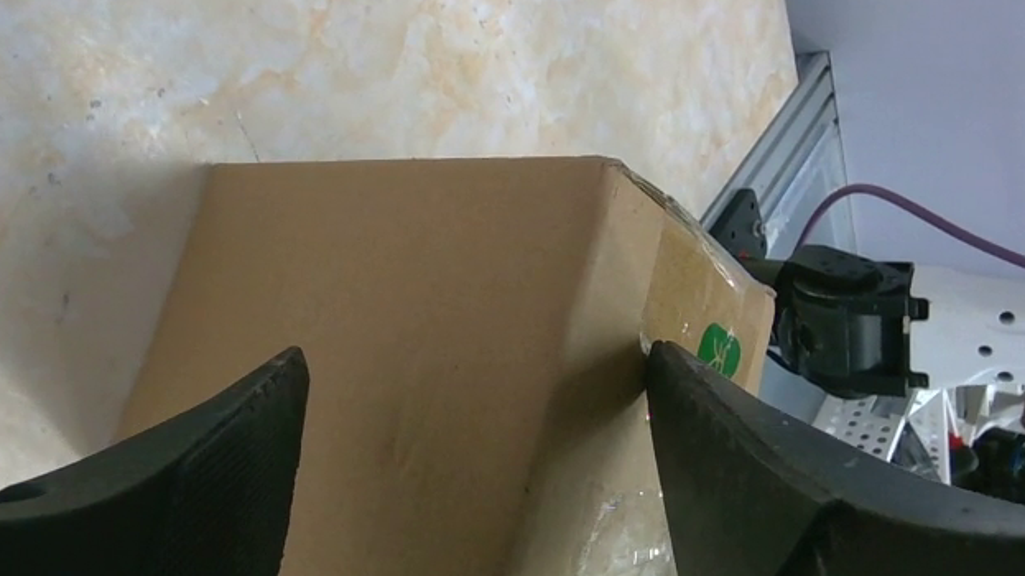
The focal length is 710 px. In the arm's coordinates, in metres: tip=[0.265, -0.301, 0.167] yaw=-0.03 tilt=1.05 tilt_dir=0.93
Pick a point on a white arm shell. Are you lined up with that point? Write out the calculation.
White arm shell: pixel (1022, 326)
Going straight down, the gripper lands at: (480, 360)
Error right in the image ≈ 0.377 m
Error up in the image ≈ -0.030 m, ignoring height (the point only appears above the landing spot because of the viewpoint)
Image right, in the arm's axes = (cos(yaw), sin(yaw)) = (cos(-0.03), sin(-0.03)) = (1.000, -0.030)
Image up, in the arm's axes = (-sin(yaw), cos(yaw)) = (0.030, 1.000)
Move = error right · image right + error up · image up = 0.377 · (1.000, -0.030) + (-0.030) · (0.030, 1.000) = (0.376, -0.041) m
New position = tip + move = (0.265, -0.301) + (0.376, -0.041) = (0.641, -0.342) m
Distance to move = √(0.376² + (-0.041)²) = 0.378 m
Lined up (within 0.02 m)? 0.378 ≥ 0.02, so no
